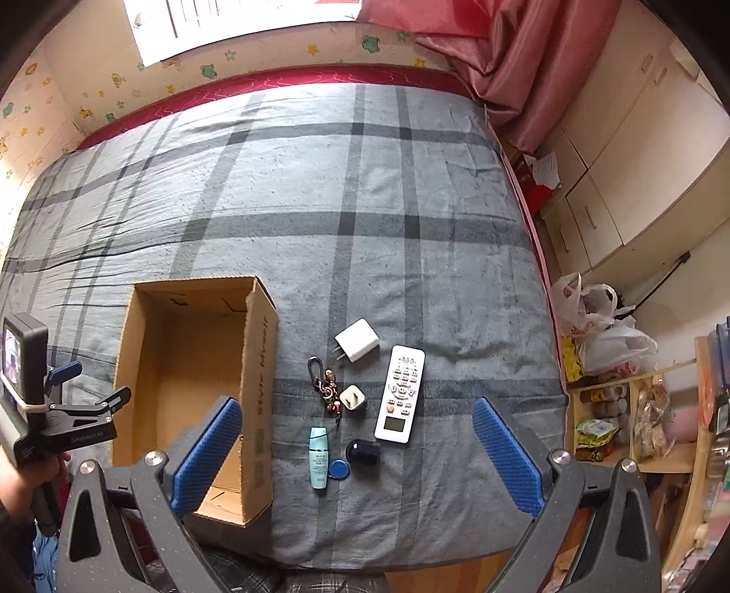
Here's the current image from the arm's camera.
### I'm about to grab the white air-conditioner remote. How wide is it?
~0.047m.

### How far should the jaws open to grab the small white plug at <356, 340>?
~0.052m.

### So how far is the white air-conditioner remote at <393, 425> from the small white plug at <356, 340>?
~0.129m.

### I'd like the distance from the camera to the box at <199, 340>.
~0.403m.

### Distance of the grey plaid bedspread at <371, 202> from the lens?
~0.497m.

